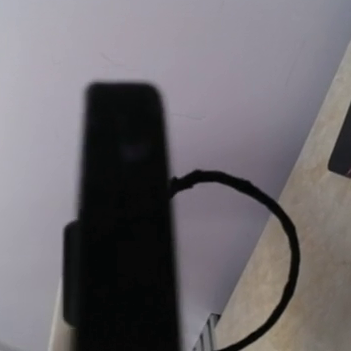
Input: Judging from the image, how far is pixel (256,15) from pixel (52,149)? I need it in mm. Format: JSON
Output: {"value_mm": 354}
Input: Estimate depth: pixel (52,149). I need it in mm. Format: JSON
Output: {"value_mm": 750}
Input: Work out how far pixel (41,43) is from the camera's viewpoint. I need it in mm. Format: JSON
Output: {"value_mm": 702}
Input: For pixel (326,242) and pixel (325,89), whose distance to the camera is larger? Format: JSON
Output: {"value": "pixel (325,89)"}
